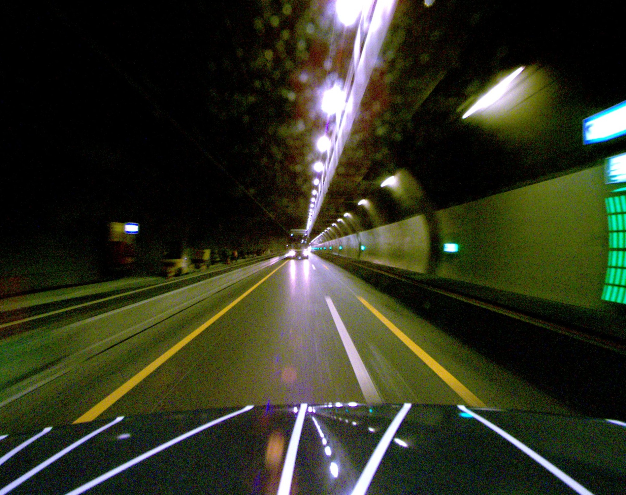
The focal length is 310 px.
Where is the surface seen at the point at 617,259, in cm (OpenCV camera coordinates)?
(602, 24, 626)

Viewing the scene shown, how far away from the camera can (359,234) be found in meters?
34.1

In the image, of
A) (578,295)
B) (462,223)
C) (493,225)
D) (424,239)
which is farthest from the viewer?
(424,239)

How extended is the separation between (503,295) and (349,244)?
112 feet

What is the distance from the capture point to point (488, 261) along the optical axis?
34.8 feet

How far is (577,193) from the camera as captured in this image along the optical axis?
6.98 m

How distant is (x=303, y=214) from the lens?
58663 mm

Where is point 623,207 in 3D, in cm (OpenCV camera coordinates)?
(598, -76, 609)

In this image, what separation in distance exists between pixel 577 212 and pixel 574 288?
5.69 feet

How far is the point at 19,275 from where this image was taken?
10910mm

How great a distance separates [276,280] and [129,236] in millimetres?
8840

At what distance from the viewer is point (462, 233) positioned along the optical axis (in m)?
12.3

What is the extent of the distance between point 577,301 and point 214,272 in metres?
19.8

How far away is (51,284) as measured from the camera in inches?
480

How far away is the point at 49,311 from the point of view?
8.78 meters

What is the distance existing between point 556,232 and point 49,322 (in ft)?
41.5

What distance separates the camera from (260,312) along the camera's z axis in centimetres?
796

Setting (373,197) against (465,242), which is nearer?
(465,242)

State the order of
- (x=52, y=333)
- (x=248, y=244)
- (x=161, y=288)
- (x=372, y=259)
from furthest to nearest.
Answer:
(x=248, y=244) → (x=372, y=259) → (x=161, y=288) → (x=52, y=333)

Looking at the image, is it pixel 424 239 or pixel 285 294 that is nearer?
pixel 285 294

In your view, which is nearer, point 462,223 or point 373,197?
point 462,223

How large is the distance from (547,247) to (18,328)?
42.7ft

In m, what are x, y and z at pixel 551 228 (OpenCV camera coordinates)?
(5.97, -0.48, 7.89)
